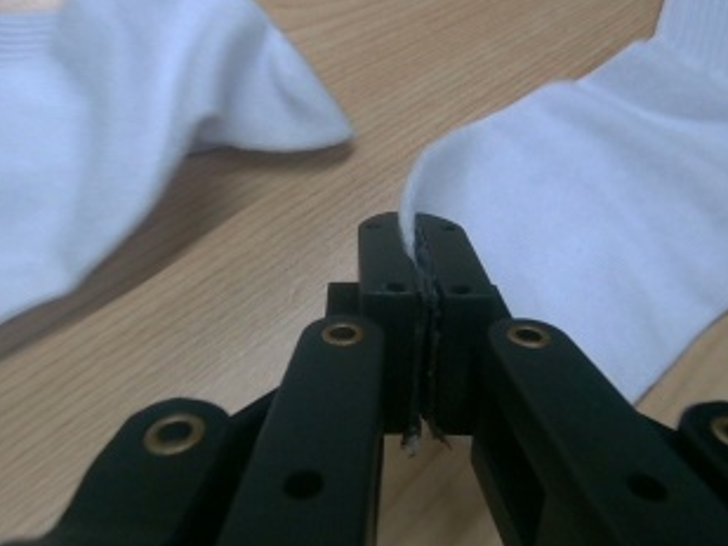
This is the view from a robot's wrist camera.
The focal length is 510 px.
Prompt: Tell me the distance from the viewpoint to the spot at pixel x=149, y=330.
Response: 12.6 cm

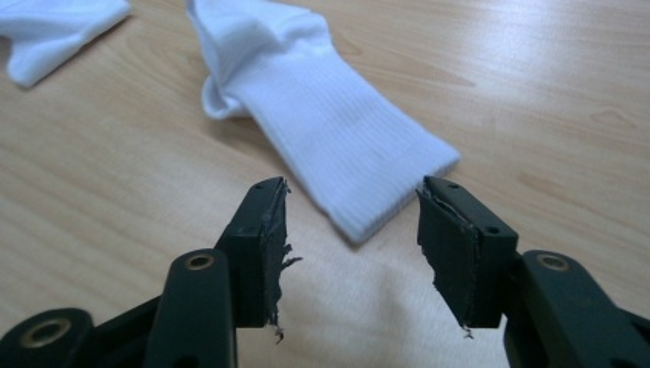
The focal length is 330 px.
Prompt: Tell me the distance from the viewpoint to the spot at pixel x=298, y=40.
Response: 19.5 cm

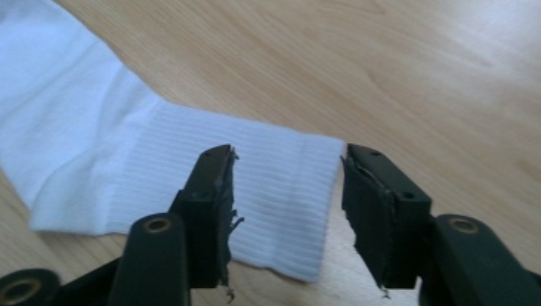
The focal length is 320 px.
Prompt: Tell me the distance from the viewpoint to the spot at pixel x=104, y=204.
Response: 15.5 cm

